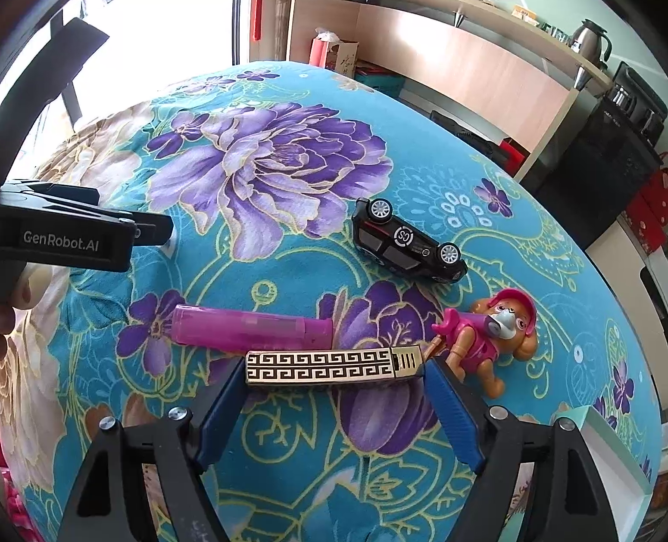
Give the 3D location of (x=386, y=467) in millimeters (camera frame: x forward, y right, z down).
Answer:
(99, 25, 93)

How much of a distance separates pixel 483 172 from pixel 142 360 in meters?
0.32

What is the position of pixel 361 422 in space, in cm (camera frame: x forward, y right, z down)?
(11.0, 1.3, 7.2)

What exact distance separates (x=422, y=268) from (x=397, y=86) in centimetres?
166.8

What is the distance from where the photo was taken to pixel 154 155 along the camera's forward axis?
0.630 ft

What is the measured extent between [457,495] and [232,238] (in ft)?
0.65

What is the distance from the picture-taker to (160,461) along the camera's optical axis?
0.04 metres

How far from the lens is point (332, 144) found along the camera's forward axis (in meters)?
0.22

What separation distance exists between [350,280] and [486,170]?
0.20 meters

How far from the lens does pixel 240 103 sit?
251 mm

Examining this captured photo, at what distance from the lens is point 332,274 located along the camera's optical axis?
0.15 m

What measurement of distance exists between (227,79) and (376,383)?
42.9cm

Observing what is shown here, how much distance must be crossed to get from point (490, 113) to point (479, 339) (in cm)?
130.9

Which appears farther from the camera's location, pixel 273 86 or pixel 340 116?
pixel 273 86

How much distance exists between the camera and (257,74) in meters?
0.31

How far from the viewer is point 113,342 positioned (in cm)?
10.4

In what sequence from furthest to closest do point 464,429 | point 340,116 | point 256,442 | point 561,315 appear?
point 340,116 > point 561,315 > point 256,442 > point 464,429

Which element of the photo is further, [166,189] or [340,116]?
[340,116]

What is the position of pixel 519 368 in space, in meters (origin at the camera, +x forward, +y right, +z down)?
(0.132, 0.121, 0.061)

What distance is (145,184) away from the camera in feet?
0.56

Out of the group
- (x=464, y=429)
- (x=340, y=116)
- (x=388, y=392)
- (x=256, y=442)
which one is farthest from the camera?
(x=340, y=116)

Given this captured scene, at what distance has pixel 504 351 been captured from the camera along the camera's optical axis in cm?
11.8

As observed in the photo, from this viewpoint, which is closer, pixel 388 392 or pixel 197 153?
pixel 388 392
